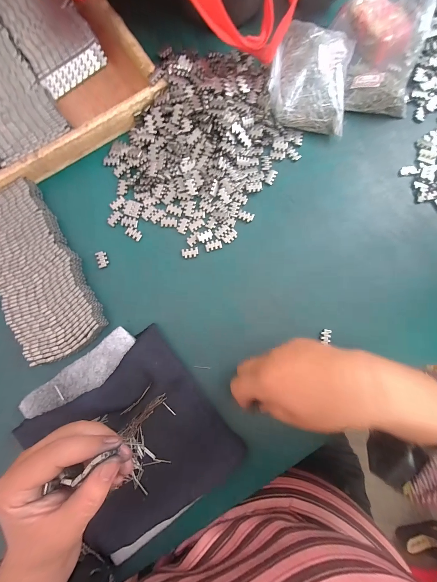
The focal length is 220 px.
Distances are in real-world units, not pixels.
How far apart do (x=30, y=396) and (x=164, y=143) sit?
1.098 ft

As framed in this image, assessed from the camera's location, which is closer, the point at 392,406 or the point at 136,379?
the point at 392,406

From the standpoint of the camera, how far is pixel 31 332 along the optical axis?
24.7cm

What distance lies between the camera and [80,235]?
290mm

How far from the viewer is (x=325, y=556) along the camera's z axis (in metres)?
0.172

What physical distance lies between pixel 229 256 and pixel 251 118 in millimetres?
175

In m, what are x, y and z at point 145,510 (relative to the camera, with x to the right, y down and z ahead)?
(-0.076, 0.231, 0.235)

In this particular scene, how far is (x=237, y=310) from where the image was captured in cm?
28.2

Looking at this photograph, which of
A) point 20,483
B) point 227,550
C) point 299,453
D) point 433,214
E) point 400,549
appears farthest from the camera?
point 400,549

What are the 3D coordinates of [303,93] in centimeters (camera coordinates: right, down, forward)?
(10.6, -24.6, 27.8)

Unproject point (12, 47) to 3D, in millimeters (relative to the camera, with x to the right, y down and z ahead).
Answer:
(-250, -296, 272)

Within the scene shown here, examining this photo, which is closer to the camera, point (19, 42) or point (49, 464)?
point (49, 464)

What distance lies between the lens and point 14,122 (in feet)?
0.864

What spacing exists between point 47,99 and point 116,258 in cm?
20.2

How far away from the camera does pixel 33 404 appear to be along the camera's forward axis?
9.72 inches

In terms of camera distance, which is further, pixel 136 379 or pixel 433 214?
pixel 433 214

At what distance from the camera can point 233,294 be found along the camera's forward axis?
28.2 centimetres

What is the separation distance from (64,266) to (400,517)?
52.62 inches

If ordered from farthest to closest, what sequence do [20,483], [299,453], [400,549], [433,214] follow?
[400,549]
[433,214]
[299,453]
[20,483]

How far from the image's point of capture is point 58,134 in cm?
26.3

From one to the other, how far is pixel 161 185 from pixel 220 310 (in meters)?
0.175

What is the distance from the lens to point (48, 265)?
25.6cm

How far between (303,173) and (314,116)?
68mm
